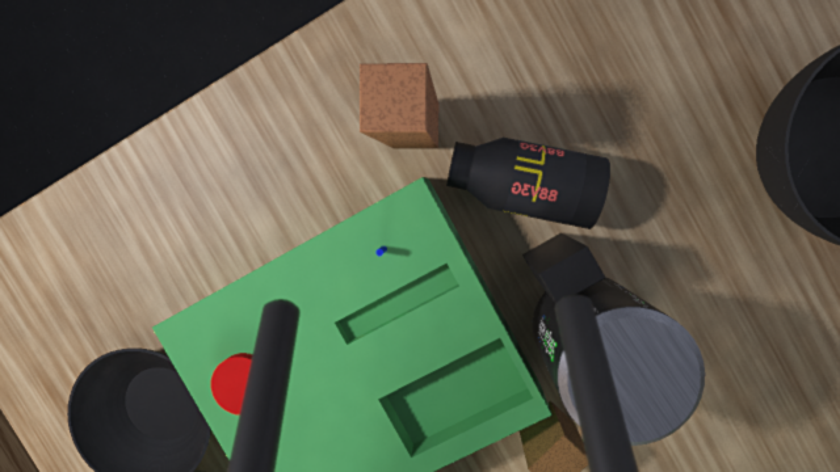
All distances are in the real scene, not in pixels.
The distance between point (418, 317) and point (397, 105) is 14.0 cm.
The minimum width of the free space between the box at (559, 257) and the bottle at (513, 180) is 0.7 cm.
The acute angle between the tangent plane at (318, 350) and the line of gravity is 90 deg.
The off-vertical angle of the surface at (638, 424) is 90 deg.
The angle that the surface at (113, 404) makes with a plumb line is 46 deg.
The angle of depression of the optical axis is 83 deg.
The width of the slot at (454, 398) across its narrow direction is 4.4 cm.
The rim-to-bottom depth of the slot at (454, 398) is 1.8 cm.
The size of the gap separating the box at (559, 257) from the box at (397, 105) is 9.6 cm.
